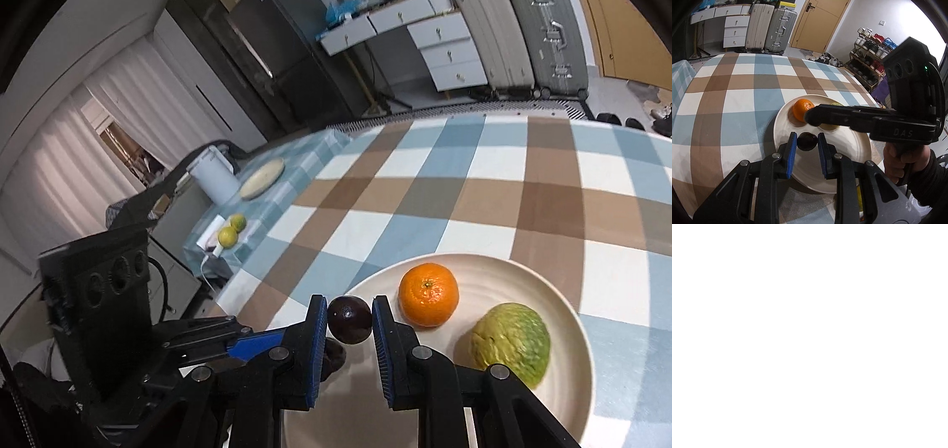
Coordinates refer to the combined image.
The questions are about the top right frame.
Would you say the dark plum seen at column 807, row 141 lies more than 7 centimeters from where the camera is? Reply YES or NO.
YES.
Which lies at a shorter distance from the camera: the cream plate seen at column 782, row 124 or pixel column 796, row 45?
cream plate seen at column 782, row 124
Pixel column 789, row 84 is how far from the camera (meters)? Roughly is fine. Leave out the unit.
0.28
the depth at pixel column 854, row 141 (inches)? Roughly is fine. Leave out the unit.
8
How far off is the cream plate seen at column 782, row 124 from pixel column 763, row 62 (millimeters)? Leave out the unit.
253
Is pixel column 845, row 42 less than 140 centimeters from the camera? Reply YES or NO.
NO.
